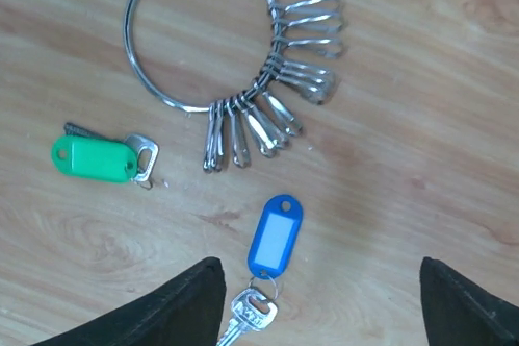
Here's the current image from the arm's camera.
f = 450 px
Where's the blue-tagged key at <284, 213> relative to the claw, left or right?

Left.

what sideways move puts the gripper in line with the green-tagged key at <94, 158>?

Left: 11.9 centimetres.

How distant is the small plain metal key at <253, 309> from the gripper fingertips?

12.1 centimetres.

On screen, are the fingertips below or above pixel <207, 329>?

Above.

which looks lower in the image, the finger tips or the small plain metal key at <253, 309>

The small plain metal key at <253, 309>.

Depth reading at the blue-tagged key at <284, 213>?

24.9 centimetres.

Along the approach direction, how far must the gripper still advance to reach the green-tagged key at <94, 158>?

9.4 centimetres.

